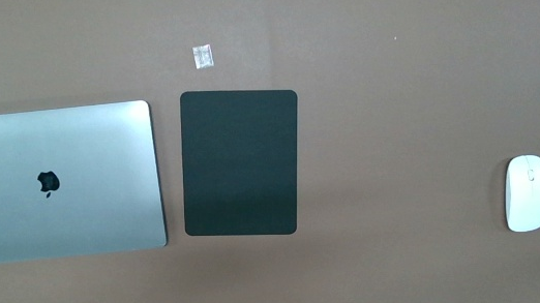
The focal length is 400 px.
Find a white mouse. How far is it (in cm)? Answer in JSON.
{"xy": [527, 176], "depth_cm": 56.4}
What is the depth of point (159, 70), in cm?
55.0
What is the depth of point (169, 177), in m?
0.572
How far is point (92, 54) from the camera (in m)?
0.546
